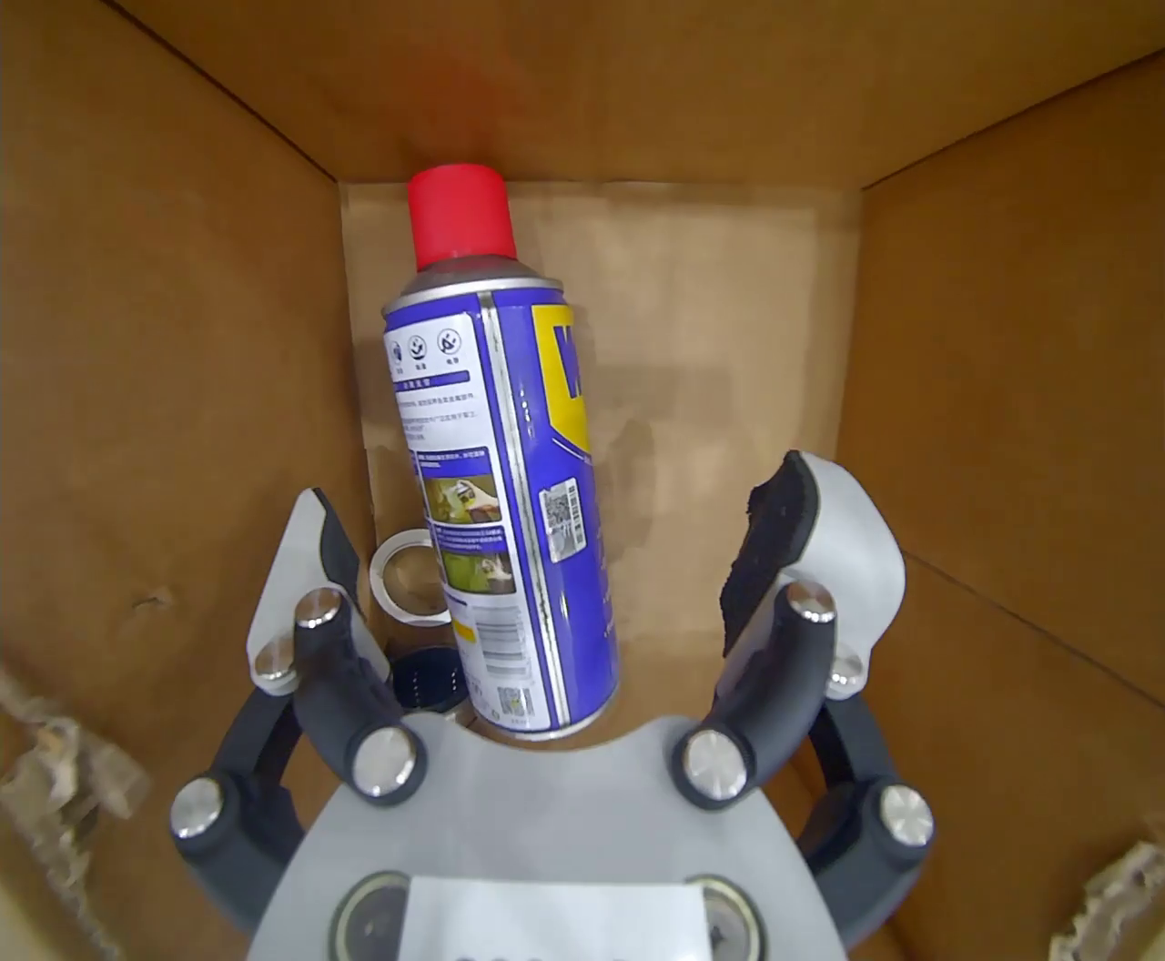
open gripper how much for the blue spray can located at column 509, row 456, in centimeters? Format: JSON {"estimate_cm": 5.8}
